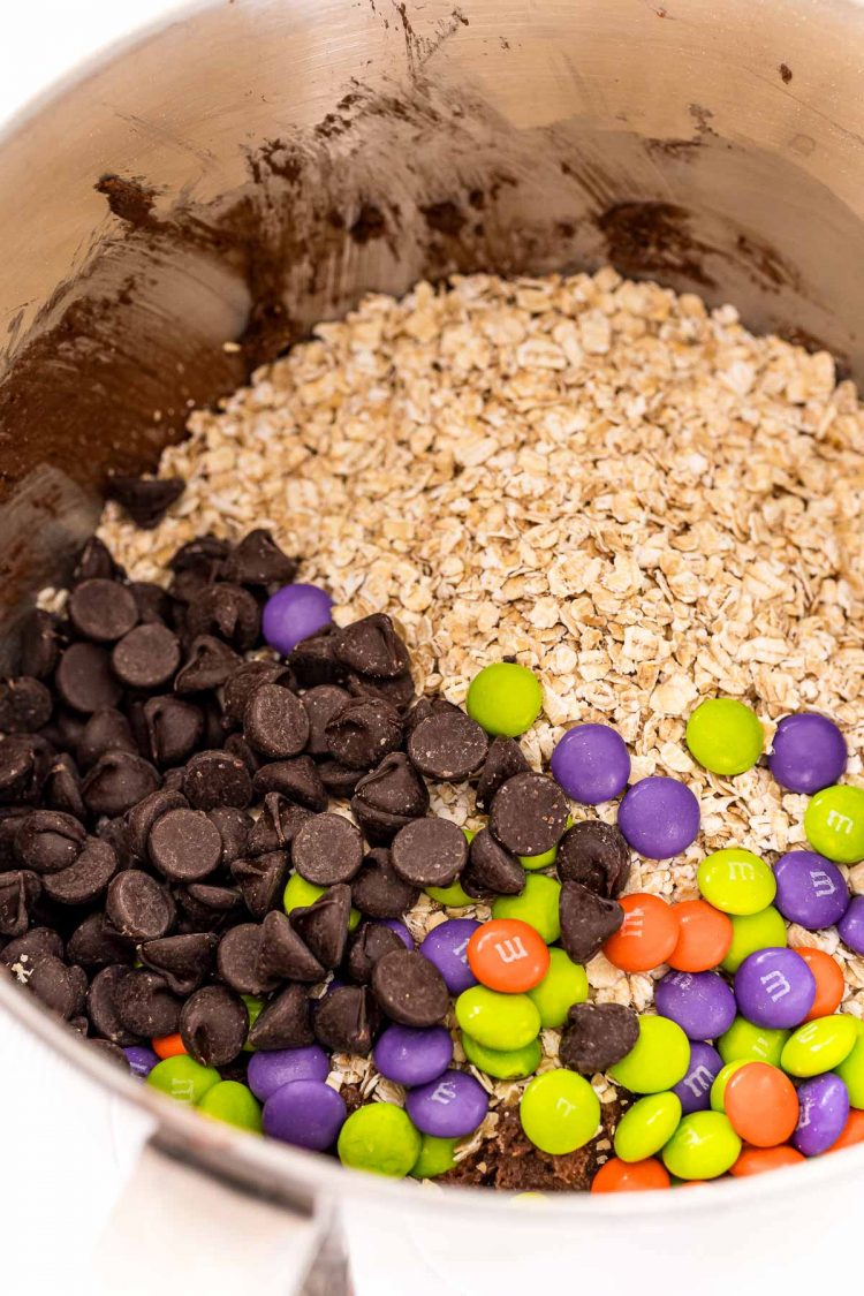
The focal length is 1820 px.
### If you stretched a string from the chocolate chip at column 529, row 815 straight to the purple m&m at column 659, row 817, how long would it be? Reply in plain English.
As the crow flies, the chocolate chip at column 529, row 815 to the purple m&m at column 659, row 817 is 22 millimeters.

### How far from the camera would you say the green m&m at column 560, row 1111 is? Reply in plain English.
The scene depth at the green m&m at column 560, row 1111 is 276 millimeters.

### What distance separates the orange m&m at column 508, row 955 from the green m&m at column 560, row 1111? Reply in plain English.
Measured point to point, the orange m&m at column 508, row 955 and the green m&m at column 560, row 1111 are 25 millimeters apart.

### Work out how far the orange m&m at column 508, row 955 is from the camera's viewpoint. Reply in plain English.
In camera coordinates, the orange m&m at column 508, row 955 has a depth of 281 millimeters.

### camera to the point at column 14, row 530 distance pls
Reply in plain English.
From the lens, the point at column 14, row 530 is about 326 millimeters away.

